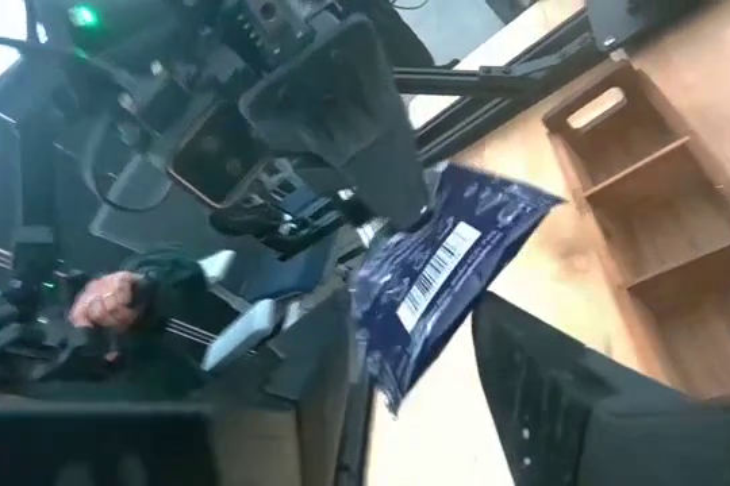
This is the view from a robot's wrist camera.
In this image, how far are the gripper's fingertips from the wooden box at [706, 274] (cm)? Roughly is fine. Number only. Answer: 21
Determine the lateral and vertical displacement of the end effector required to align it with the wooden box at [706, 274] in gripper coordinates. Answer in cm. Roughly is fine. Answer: 17 to the right / 4 down
